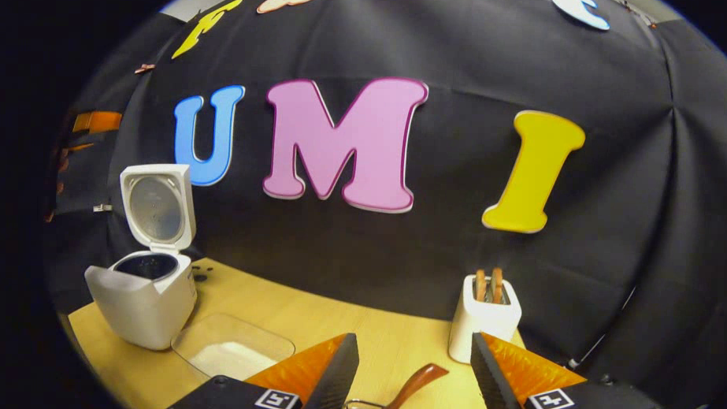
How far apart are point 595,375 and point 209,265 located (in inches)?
50.46

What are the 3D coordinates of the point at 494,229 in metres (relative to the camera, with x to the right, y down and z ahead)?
(0.277, 0.058, 0.484)

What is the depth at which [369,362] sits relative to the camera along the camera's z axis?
422 mm

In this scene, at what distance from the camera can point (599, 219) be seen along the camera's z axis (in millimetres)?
373

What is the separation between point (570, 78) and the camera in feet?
1.07

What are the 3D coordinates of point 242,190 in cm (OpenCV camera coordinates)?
(-32.4, -4.8, 61.4)

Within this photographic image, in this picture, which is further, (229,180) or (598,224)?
(229,180)

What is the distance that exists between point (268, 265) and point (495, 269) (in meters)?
0.62

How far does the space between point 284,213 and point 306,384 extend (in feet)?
1.82

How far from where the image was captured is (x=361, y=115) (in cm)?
47.1

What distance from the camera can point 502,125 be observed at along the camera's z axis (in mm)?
406

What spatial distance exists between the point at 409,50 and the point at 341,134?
245 mm

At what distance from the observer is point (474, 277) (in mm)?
522

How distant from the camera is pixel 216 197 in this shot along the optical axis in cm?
65.2

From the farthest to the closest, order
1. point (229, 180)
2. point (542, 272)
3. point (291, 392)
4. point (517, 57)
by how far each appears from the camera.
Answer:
point (229, 180) > point (542, 272) > point (517, 57) > point (291, 392)

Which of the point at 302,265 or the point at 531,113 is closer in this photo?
the point at 531,113

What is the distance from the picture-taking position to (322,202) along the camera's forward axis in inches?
22.03

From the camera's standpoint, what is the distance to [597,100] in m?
0.32

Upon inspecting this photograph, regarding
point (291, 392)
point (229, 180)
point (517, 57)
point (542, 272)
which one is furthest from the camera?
point (229, 180)

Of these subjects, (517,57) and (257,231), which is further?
(257,231)

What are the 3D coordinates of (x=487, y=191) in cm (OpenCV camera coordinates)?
(24.5, -3.5, 45.8)

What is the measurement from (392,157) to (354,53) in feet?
0.90

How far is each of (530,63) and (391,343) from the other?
753 mm
